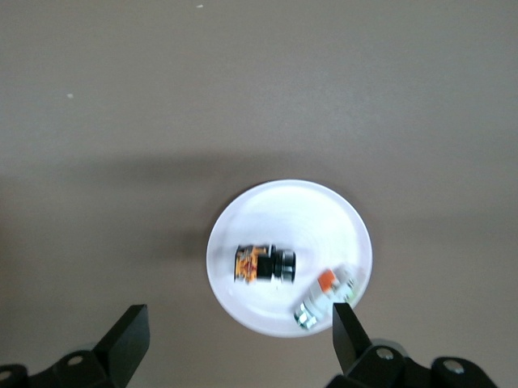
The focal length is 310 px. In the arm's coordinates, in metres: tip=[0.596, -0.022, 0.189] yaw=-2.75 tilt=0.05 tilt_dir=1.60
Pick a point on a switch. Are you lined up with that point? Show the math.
Switch: at (325, 295)
Going straight down, the gripper lands at: (252, 219)
Offset right in the image ~ 0.078 m
Offset up in the image ~ -0.080 m
Image right, in the arm's axes = (cos(yaw), sin(yaw)) = (cos(-2.75), sin(-2.75)) = (-0.924, -0.382)
Image up, in the arm's axes = (-sin(yaw), cos(yaw)) = (0.382, -0.924)
Move = offset right * image right + offset up * image up = 0.078 * (-0.924, -0.382) + (-0.080) * (0.382, -0.924) = (-0.103, 0.044) m
Goal = tip + move = (0.596, -0.022) + (-0.103, 0.044) = (0.493, 0.022) m
Length of the move = sqrt((-0.103)**2 + 0.044**2) = 0.112 m
Lined up (within 0.02 m)? 0.112 >= 0.02, so no
